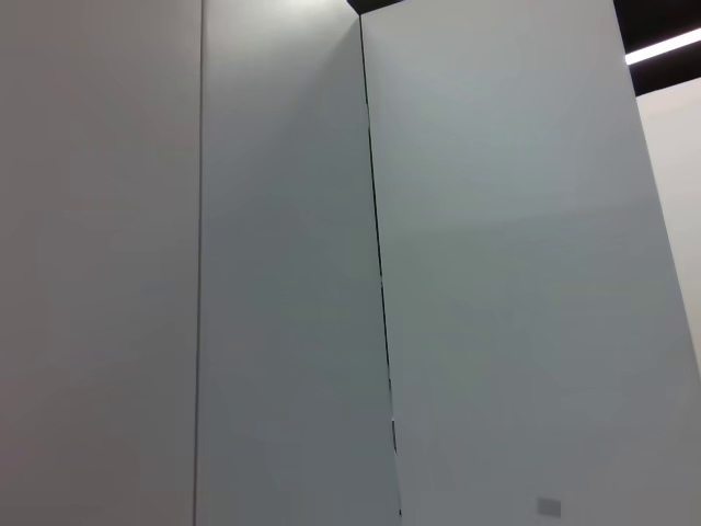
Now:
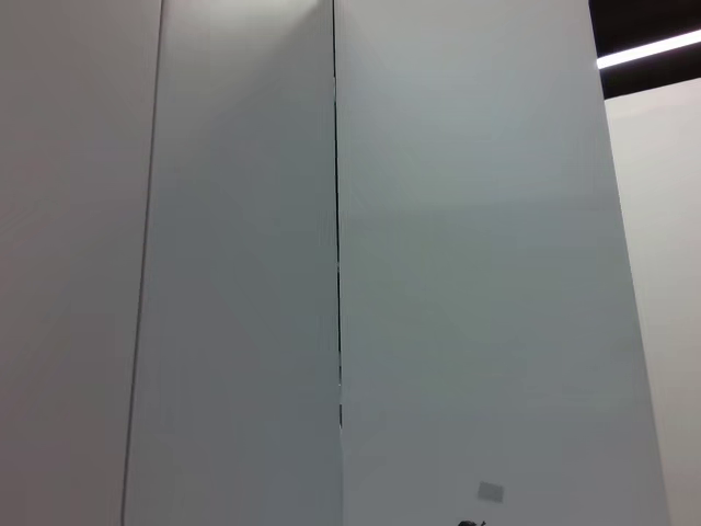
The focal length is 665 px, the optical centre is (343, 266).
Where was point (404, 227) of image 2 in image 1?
[445, 246]
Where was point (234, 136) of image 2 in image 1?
[275, 171]
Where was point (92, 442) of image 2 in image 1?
[160, 476]
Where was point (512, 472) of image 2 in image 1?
[568, 487]
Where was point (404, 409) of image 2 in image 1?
[456, 427]
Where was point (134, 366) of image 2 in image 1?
[194, 401]
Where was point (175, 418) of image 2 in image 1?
[235, 448]
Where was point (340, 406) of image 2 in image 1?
[391, 426]
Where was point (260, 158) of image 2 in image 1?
[300, 189]
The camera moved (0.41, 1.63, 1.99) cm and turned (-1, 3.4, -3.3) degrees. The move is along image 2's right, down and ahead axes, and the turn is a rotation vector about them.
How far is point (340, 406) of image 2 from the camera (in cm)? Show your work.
Match in image 1: (391, 426)
Lens distortion: small
Corrected for the turn = (391, 426) rotated by (1, -3.4, 3.3) degrees = (342, 415)
Disparity in y = 415 - 406 = 9 px, too small to triangulate
Depth by eye ≈ 95.8 cm
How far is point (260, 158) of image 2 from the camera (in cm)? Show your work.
Match in image 1: (300, 189)
Lens distortion: small
Corrected for the turn = (300, 189) rotated by (1, -3.4, 3.3) degrees = (265, 173)
Disparity in y = 173 - 158 = 15 px
Pixels from centre = 173 - 266 = -93 px
Depth = (focal length · move down - pixels from centre · move ahead) / disparity = (665 · 1.63 - (-93) · 1.99) / 15 = (1083.95 - (-185.07)) / 15 = 1269.02 / 15 = 84.6 cm
